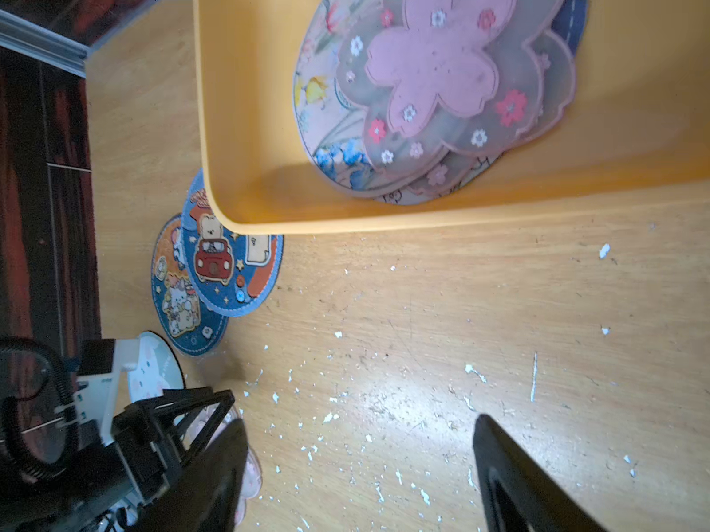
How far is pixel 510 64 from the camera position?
18.9 cm

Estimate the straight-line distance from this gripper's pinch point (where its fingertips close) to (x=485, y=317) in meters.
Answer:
0.151

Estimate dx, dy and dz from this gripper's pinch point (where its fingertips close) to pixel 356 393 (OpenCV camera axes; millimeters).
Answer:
(3, 58, 177)

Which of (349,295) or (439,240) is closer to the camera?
(439,240)

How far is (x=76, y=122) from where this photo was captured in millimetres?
563

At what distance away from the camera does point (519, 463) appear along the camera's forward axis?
77 millimetres

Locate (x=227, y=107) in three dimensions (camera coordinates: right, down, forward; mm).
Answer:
(-114, -132, 264)

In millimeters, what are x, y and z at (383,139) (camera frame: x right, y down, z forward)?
(22, -91, 230)

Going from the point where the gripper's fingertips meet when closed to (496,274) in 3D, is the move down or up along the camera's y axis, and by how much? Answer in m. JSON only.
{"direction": "up", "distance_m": 0.045}

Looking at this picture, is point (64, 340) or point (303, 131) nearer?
point (303, 131)

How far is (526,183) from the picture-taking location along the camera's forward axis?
194 millimetres

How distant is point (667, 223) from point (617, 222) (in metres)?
0.021

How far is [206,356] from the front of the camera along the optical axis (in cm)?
38.6

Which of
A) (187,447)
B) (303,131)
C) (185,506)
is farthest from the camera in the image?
(187,447)

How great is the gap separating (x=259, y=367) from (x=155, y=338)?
0.224 m

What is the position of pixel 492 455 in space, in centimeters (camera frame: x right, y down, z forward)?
(3.9, 5.1, 8.7)

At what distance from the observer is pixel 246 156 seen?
0.280 metres

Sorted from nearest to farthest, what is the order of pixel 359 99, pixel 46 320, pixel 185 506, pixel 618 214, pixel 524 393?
pixel 185 506 < pixel 618 214 < pixel 524 393 < pixel 359 99 < pixel 46 320

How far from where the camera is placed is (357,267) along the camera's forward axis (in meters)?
0.264

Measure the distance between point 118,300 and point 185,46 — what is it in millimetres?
396

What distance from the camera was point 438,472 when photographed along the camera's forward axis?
0.239 metres

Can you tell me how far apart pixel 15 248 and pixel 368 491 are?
2.259ft

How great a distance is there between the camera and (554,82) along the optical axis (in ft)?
0.594

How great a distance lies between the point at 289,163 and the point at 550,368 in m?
0.262

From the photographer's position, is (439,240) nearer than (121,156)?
Yes

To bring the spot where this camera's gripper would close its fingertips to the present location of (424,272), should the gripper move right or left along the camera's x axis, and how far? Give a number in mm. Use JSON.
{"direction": "right", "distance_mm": 55}

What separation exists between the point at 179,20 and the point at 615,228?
0.501m
